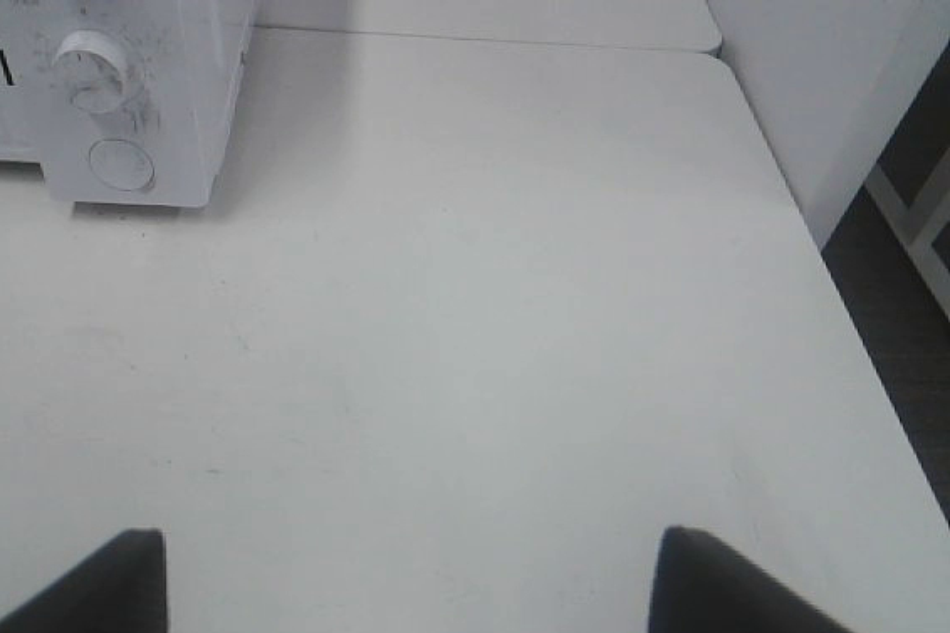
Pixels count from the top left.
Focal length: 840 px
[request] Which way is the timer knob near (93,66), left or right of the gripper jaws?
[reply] left
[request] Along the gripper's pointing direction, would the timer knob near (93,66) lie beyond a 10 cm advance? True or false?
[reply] True.
